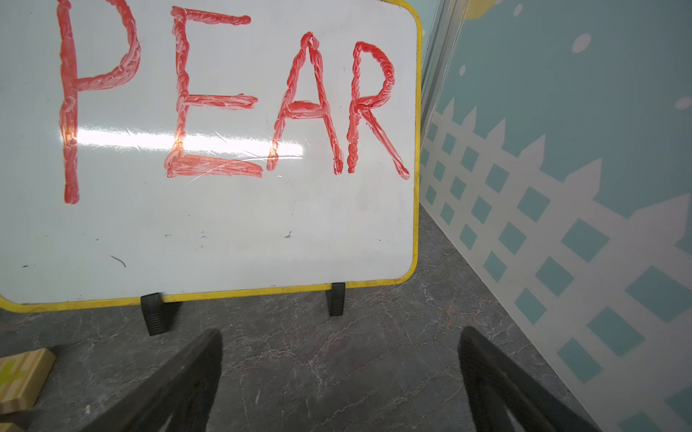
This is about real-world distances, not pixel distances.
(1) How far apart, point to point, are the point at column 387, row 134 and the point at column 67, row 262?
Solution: 300 mm.
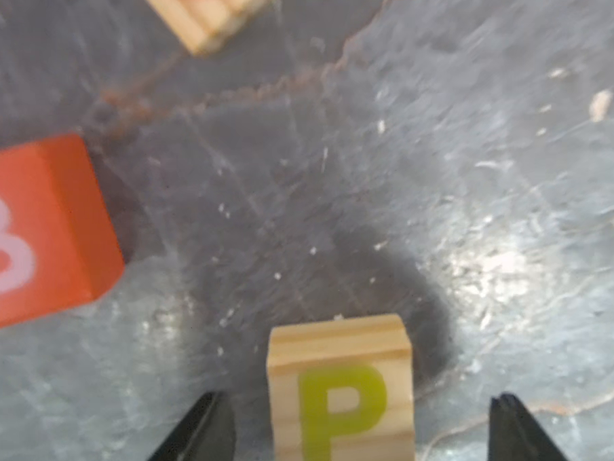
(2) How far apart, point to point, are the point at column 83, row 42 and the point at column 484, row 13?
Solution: 83 mm.
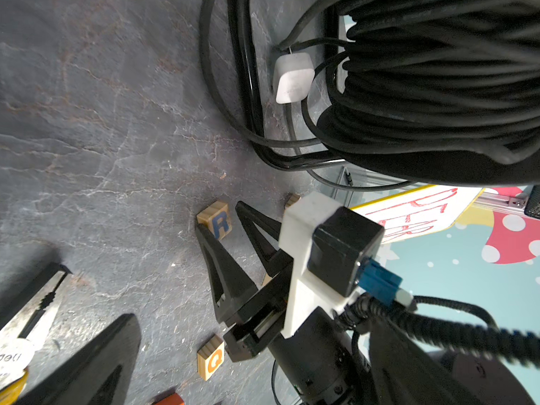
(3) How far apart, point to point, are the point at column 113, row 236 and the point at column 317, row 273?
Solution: 134 mm.
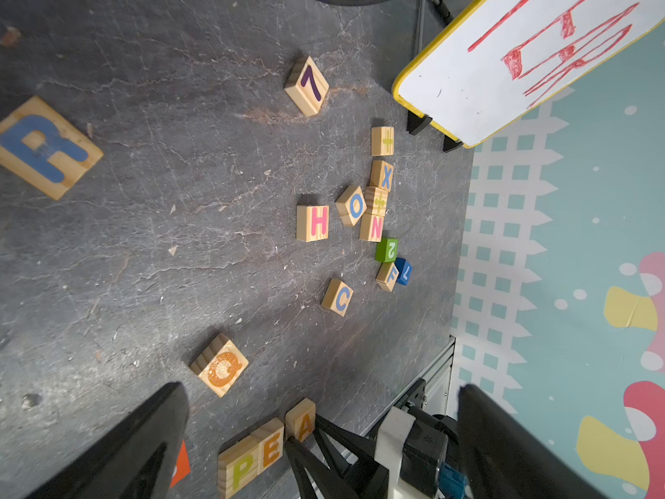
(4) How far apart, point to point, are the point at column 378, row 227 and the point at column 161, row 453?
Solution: 289 mm.
